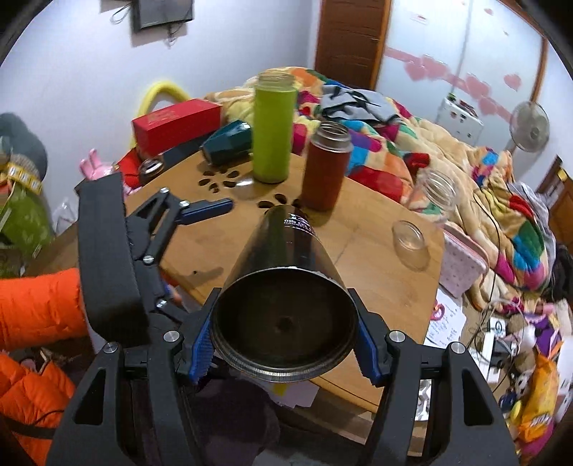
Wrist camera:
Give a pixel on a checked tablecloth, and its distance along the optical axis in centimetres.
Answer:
not found
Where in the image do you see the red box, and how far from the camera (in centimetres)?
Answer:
(175, 124), 54cm
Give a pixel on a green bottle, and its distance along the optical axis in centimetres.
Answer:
(273, 129), 30cm
